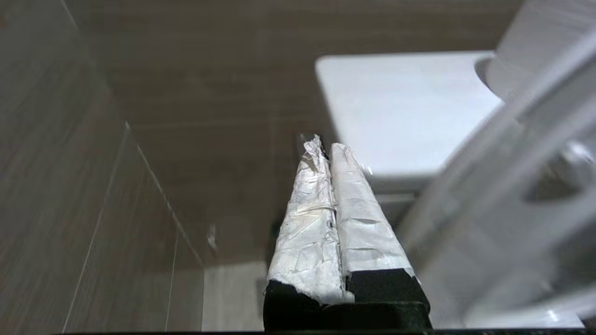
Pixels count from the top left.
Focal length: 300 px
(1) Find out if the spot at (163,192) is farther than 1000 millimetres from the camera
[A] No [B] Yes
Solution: A
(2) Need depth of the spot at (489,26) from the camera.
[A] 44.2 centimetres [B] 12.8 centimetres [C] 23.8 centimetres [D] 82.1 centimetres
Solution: A
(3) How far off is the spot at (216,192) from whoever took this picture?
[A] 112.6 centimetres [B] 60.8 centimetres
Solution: B
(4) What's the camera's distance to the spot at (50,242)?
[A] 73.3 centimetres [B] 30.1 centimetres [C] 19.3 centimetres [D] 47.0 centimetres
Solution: B
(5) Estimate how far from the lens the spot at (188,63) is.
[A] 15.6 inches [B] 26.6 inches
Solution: A
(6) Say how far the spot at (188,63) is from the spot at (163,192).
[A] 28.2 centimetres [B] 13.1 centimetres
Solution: A
